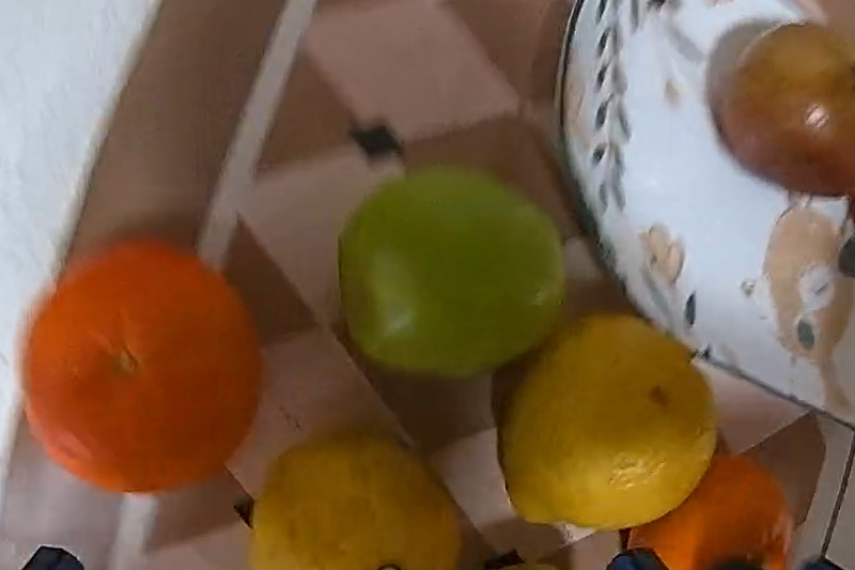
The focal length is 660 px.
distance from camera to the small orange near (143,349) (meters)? 0.14 m.
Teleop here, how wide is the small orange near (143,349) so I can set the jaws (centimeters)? 6 cm.
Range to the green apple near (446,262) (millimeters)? 152 mm.
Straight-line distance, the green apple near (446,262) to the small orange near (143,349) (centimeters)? 7 cm.
